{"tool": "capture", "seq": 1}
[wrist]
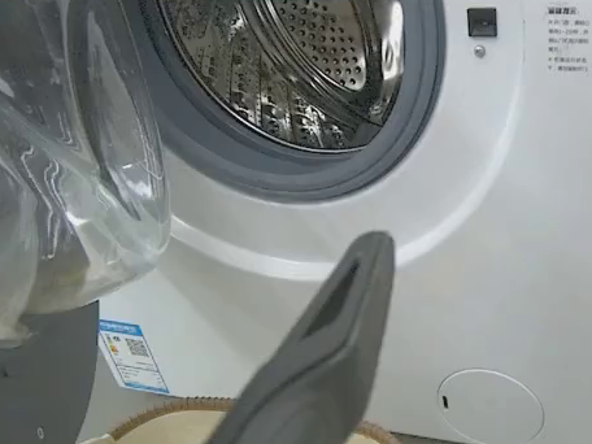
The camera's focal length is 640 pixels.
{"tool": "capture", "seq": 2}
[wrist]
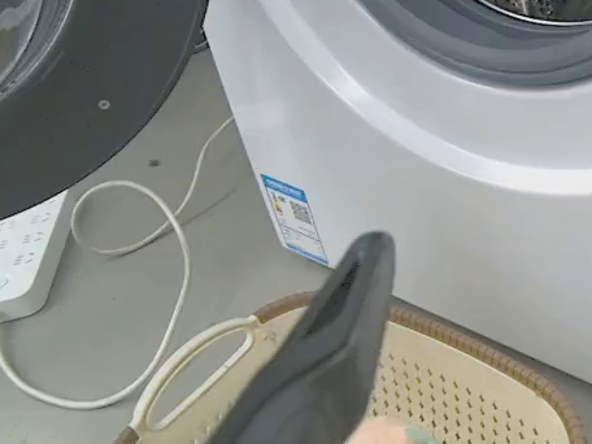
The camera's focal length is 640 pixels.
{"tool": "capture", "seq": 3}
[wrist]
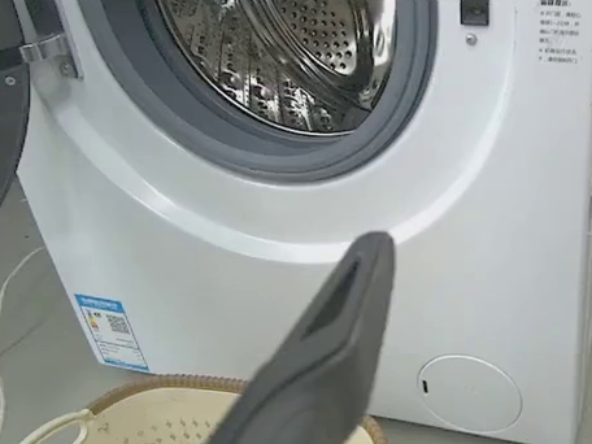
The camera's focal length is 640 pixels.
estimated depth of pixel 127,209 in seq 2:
40 inches
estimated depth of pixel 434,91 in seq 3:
20 inches
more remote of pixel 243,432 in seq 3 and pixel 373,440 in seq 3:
pixel 373,440 in seq 3
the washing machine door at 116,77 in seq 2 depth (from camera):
21 inches
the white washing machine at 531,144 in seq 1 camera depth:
18 inches
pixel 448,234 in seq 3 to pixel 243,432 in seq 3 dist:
19 inches
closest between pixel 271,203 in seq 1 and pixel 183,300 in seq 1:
pixel 271,203 in seq 1
